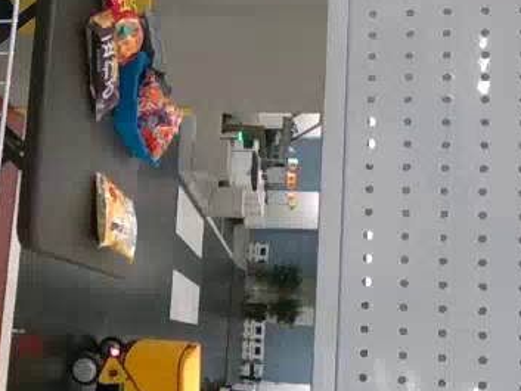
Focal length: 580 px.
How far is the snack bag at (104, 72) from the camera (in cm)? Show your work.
True span: about 23.5 cm
Endpoints: (100, 14), (107, 112)
Span in pixels = sqrt((107 - 100)^2 + (112 - 14)^2) = 98 px
Distance = focal length * true span / span in pixels = 580 * 23.5 / 98 = 139.1 cm
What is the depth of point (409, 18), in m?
0.403
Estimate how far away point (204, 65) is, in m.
2.035
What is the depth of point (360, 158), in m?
0.397
